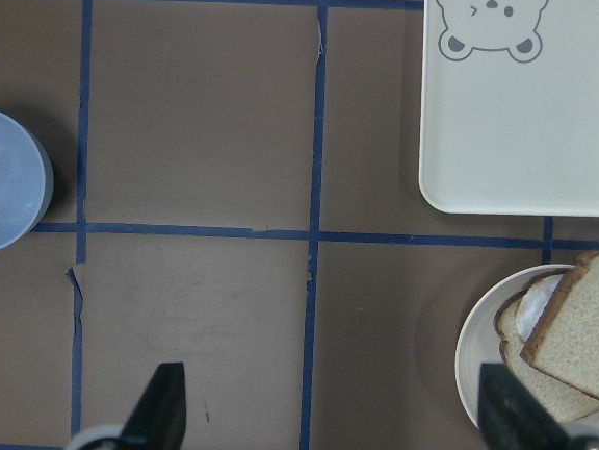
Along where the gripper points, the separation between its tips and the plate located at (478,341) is 0.324 metres.
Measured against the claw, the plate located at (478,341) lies right.
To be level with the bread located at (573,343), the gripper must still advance 0.285 metres.
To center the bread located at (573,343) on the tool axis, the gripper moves 0.256 metres to the right and 0.107 metres down.
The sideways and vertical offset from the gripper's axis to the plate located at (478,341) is 0.181 metres to the right and 0.121 metres down.
